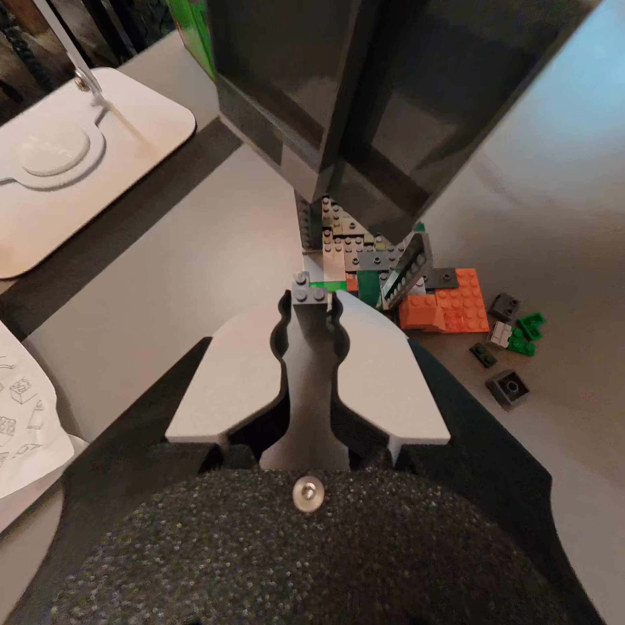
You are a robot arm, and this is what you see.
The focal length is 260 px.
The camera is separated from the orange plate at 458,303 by 18.5cm.
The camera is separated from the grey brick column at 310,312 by 13.0cm.
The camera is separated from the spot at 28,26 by 150.9cm.
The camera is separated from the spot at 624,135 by 23.7cm.
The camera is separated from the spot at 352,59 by 5.3cm.
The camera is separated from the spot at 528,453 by 15.7cm.
